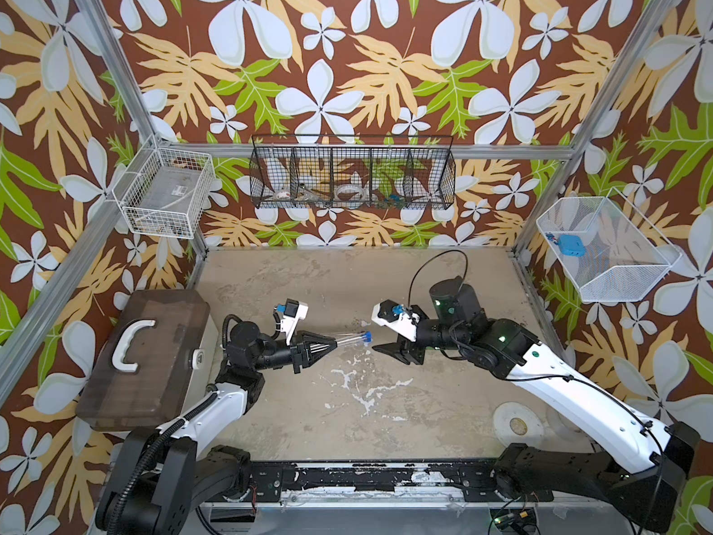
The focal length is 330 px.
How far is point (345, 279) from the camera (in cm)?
113.2
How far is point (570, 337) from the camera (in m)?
0.998
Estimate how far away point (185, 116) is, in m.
0.886
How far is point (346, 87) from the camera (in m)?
0.833
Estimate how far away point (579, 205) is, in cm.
95.9
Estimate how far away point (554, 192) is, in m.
1.052
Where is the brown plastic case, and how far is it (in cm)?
(141, 366), 72.2 cm
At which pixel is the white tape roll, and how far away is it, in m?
(512, 422), 0.838 m
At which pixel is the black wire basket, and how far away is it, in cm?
(293, 172), 98.8 cm
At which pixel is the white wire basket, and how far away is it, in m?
(165, 192), 0.872 m
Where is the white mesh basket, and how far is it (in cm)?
(612, 253), 82.3 cm
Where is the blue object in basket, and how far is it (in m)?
(570, 245), 0.871 m
